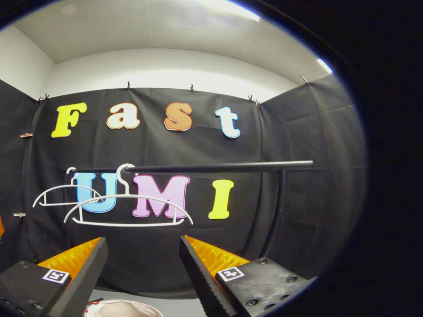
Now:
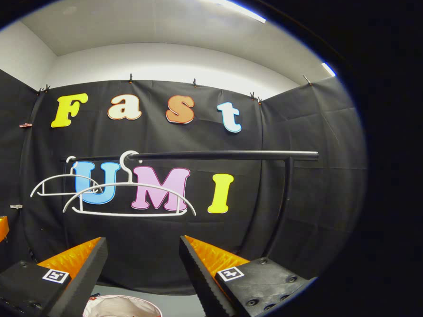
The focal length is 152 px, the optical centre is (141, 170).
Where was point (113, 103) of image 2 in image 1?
[111, 112]
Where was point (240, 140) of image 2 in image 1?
[240, 145]
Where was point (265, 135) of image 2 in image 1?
[264, 139]
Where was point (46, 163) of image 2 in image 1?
[48, 173]
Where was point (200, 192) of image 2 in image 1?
[200, 199]
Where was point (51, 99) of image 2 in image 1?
[50, 109]
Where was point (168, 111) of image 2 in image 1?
[167, 119]
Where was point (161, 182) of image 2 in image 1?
[161, 191]
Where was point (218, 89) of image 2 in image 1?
[216, 94]
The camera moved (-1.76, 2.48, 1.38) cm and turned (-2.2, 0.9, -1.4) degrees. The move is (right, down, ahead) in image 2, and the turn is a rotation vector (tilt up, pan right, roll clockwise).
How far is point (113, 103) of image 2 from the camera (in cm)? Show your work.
In image 1: (111, 112)
Lens distortion: too large to triangulate
Estimated depth ≈ 102.2 cm
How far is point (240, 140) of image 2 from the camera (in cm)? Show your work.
In image 1: (240, 145)
Lens distortion: too large to triangulate
Estimated depth ≈ 101.7 cm
